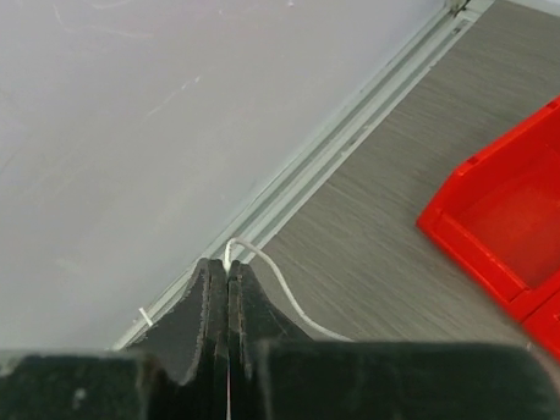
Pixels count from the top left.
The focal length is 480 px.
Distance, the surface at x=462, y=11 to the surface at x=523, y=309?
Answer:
Straight line: 41.9 cm.
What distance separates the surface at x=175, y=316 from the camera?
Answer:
It's 9.7 cm away.
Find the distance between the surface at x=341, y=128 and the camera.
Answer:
I'd estimate 57.3 cm.
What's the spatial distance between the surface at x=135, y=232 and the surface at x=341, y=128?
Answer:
I'd say 27.1 cm.
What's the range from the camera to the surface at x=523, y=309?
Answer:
That's 39.2 cm.
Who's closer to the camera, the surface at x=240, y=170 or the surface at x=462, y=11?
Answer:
The surface at x=240, y=170, by the look of it.
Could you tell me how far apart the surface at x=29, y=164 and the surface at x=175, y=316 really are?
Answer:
28.1 cm or so.
